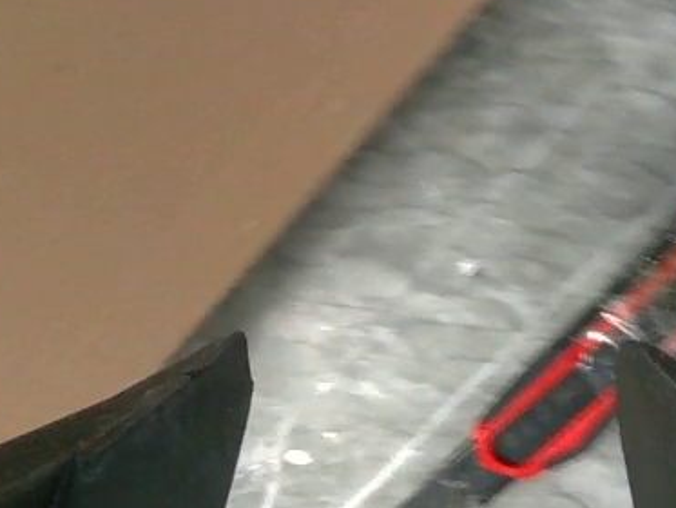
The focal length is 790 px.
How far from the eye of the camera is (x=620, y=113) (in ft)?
0.780

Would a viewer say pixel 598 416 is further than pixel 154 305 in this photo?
Yes

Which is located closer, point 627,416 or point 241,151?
point 627,416

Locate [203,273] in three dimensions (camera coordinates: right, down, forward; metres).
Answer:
(-0.036, 0.005, 0.224)

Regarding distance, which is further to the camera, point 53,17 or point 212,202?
point 212,202

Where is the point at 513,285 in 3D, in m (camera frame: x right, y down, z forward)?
(0.059, 0.011, 0.257)

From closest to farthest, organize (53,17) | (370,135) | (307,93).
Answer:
(53,17)
(307,93)
(370,135)

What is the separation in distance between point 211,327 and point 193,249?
8.0 centimetres

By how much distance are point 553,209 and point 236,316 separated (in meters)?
0.119

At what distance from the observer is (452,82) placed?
254 millimetres

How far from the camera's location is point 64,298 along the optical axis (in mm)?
213

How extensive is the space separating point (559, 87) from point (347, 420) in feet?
0.447

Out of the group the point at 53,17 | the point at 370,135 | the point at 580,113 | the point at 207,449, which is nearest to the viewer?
the point at 207,449

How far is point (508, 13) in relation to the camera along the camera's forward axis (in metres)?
0.245

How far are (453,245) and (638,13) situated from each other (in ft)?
0.309

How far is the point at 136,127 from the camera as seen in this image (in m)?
0.204

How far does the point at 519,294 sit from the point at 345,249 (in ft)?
0.202

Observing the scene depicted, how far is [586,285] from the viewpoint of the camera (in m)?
0.249

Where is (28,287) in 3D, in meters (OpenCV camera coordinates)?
(-0.076, 0.008, 0.210)

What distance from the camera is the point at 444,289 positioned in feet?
0.869

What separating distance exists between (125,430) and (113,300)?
12.0cm

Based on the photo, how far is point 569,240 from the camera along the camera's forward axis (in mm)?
249

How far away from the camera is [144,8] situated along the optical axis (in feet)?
0.639
